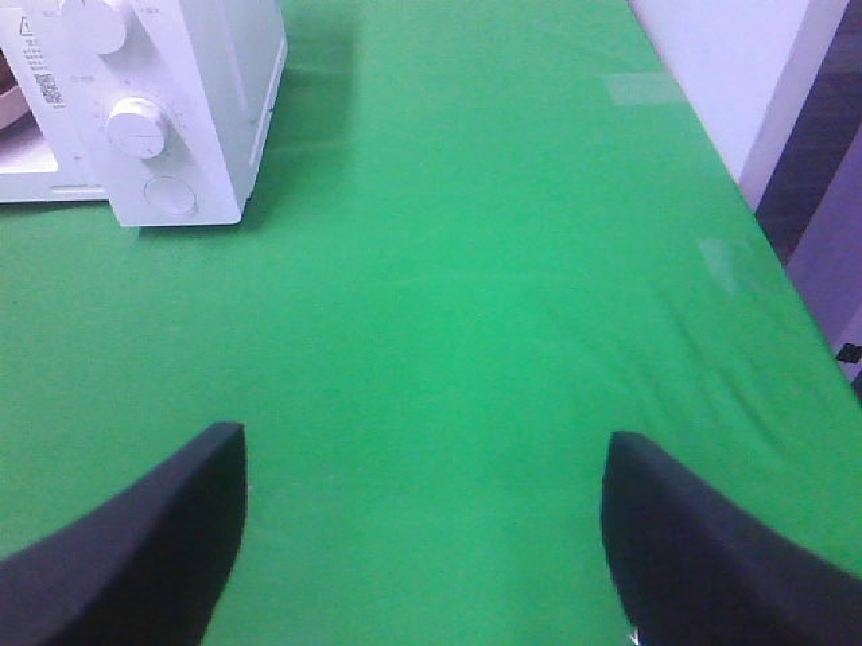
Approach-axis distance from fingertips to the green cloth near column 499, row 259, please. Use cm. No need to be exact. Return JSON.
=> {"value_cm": 38}
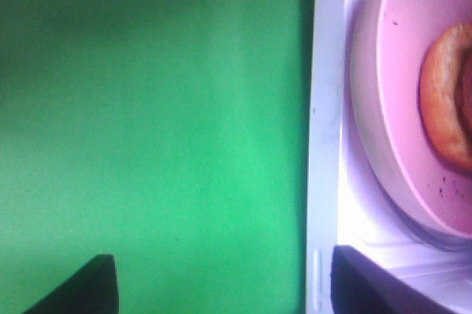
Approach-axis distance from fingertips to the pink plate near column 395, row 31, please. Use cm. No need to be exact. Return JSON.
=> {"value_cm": 19}
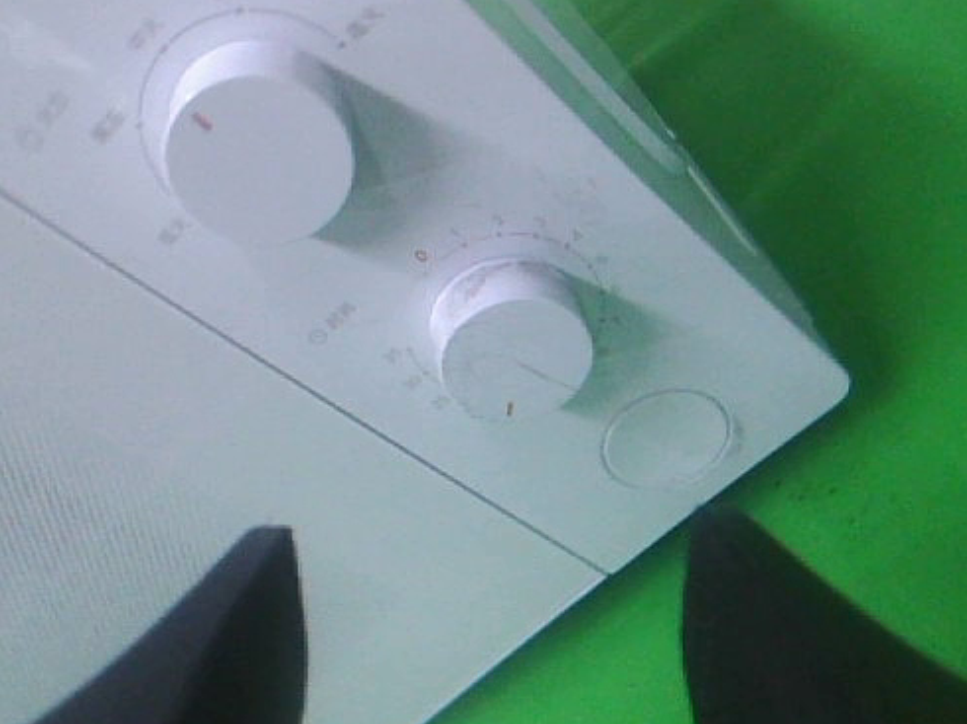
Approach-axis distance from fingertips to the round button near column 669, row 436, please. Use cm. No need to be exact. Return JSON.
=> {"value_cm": 14}
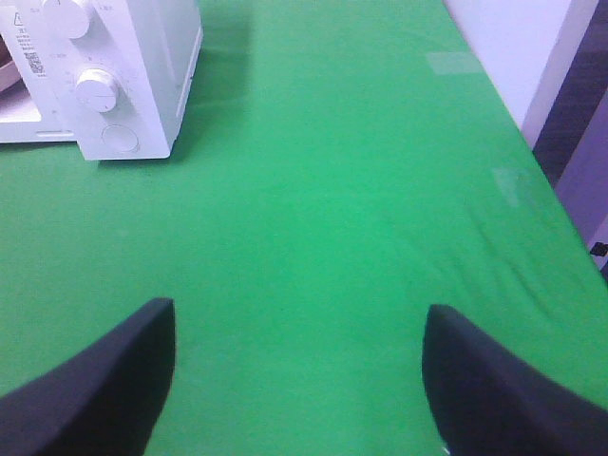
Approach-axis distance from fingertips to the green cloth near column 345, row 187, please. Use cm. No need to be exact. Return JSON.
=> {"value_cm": 37}
